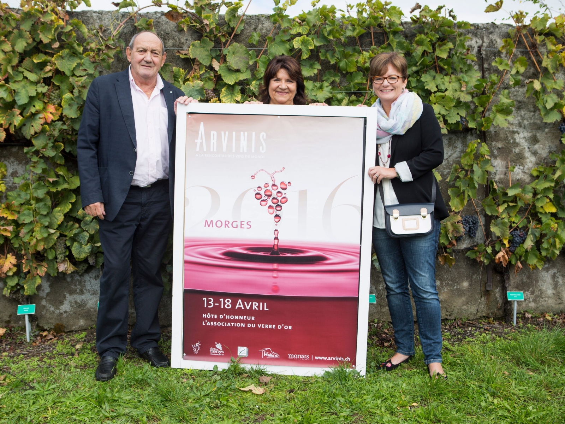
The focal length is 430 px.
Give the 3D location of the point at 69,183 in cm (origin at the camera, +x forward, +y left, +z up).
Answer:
(263, 134, 18)

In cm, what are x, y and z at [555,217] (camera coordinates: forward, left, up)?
(306, -192, -4)

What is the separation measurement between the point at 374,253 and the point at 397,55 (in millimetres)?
1308

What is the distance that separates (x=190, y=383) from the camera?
208 centimetres

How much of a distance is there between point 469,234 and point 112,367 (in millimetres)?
2411

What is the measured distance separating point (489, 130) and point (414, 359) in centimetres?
165

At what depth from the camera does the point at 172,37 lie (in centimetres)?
276

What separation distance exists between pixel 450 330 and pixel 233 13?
2535mm

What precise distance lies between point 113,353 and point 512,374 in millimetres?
2114

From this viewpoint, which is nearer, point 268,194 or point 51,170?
point 268,194

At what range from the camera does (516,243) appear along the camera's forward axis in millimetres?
2991

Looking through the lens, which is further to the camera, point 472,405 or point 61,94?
point 61,94

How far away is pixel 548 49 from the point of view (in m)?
2.93

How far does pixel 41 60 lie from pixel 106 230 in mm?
1161

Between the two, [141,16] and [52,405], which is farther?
[141,16]

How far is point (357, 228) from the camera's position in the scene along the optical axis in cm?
213

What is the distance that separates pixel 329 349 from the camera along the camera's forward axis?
2168 mm

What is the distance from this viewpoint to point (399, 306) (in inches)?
91.4

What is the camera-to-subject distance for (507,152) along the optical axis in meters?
3.01

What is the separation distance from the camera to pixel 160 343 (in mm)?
2652

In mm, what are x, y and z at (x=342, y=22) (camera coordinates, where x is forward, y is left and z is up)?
(2792, -391, 1237)
